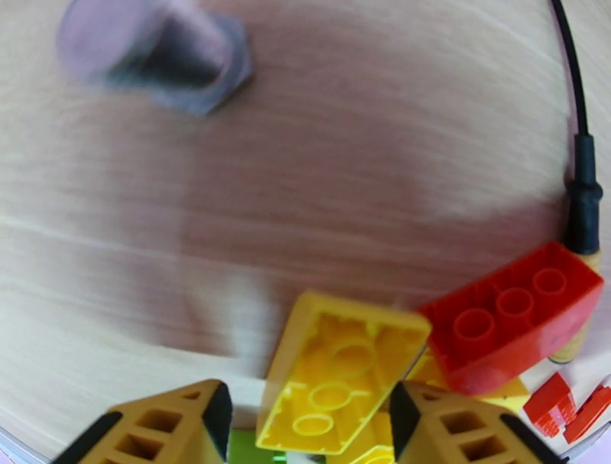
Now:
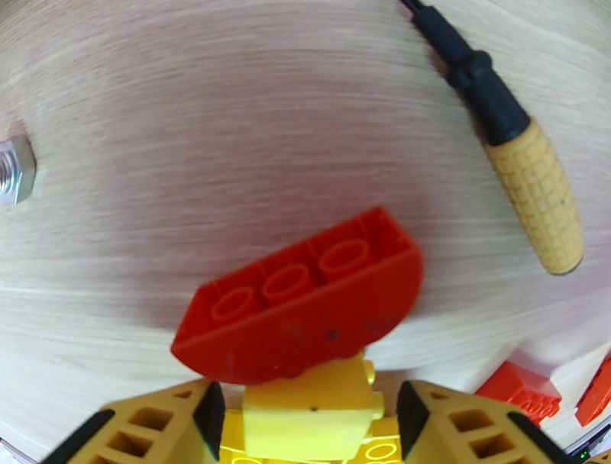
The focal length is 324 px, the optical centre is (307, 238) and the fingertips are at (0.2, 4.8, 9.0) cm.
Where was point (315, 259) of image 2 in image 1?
[528, 283]
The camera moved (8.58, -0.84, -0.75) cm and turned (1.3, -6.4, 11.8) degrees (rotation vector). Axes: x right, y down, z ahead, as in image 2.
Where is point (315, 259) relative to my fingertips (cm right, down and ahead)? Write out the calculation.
Match in image 1: (528, 283)
Lens distortion: too large to triangulate
Estimated depth: about 8.5 cm
Right of the camera = (x - centre x) * depth / focal length = (315 - 307) * 8.5 / 324 = 0.2 cm
Down from the camera = (y - centre y) * depth / focal length = (259 - 238) * 8.5 / 324 = 0.6 cm
From the fingertips = (right, down, depth) - fingertips = (0.2, 0.6, 8.5) - (0.2, 4.8, 9.0) = (0.0, -4.2, -0.5) cm
If I closed now, would that point be between the fingertips? no
